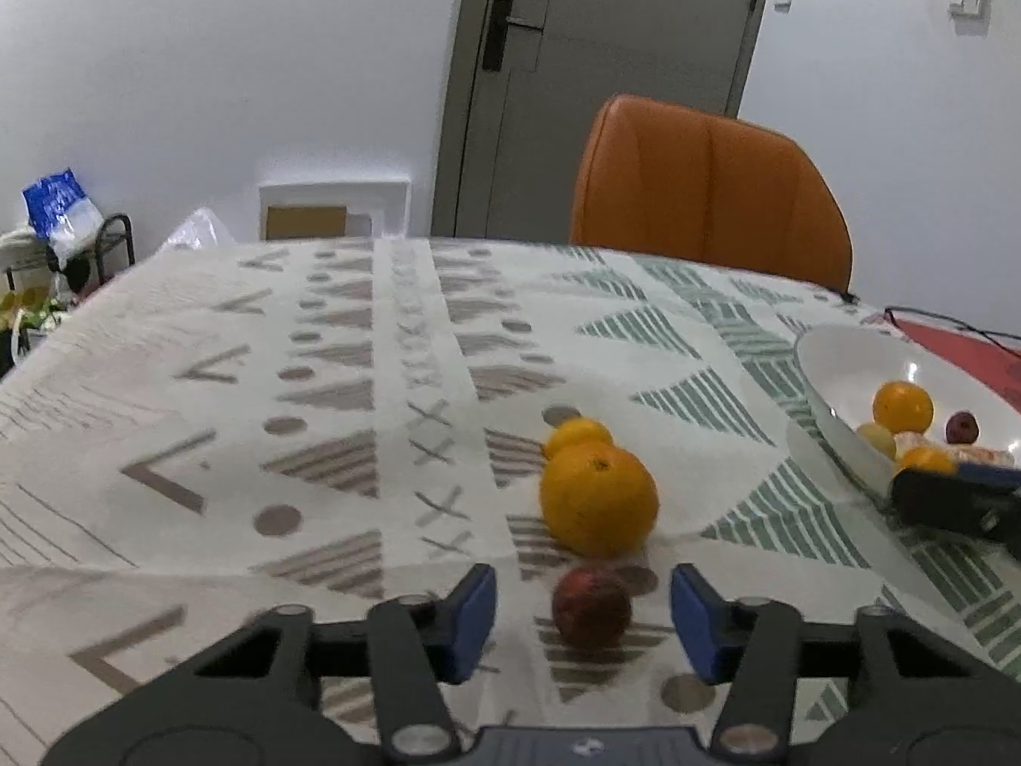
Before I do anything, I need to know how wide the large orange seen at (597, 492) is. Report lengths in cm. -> approx. 4.2 cm
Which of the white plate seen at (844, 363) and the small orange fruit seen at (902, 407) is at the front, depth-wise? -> the small orange fruit
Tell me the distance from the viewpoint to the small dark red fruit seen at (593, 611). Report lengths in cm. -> approx. 16.0 cm
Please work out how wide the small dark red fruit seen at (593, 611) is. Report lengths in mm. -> approx. 24 mm
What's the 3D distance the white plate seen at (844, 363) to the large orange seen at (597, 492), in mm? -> approx. 232 mm
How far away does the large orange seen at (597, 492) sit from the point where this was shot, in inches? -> approx. 7.4 in
